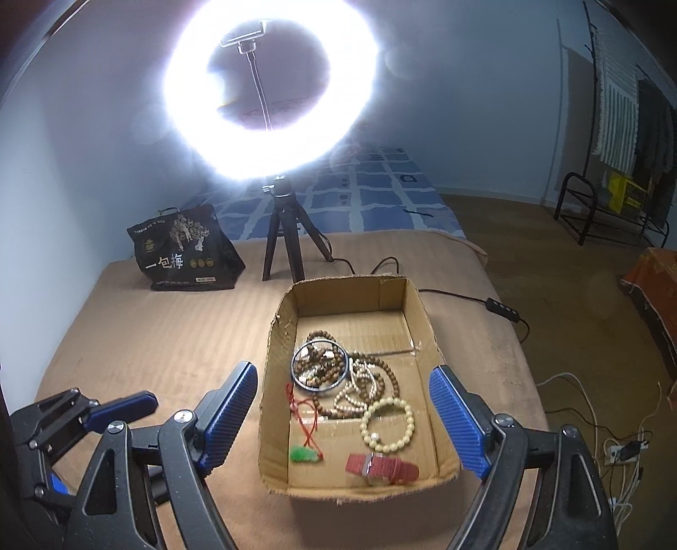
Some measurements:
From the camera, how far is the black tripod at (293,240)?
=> 0.367 m
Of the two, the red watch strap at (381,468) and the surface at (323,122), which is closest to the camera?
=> the red watch strap at (381,468)
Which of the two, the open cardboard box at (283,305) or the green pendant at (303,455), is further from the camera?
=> the open cardboard box
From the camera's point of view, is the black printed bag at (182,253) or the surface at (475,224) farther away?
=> the surface at (475,224)
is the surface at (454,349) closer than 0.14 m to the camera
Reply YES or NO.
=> NO
